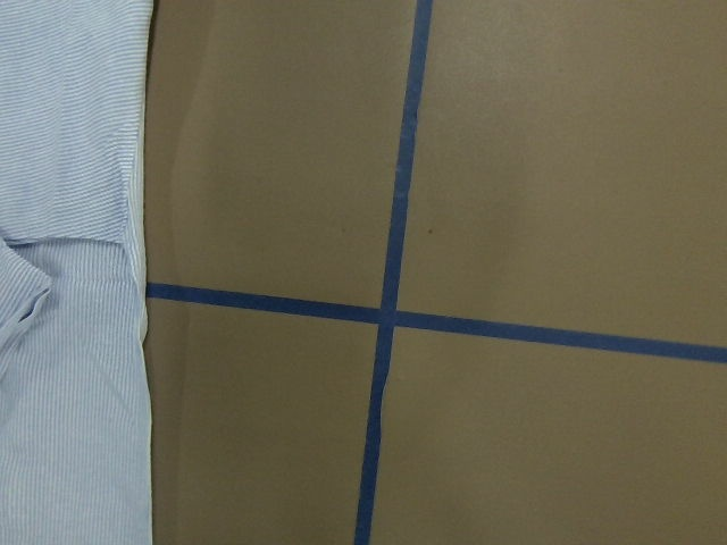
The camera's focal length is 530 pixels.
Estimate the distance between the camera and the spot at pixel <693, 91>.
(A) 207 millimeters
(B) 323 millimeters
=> (B)
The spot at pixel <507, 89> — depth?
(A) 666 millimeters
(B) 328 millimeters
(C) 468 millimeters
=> (B)
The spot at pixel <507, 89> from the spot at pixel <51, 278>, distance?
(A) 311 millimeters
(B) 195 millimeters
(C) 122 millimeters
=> (A)
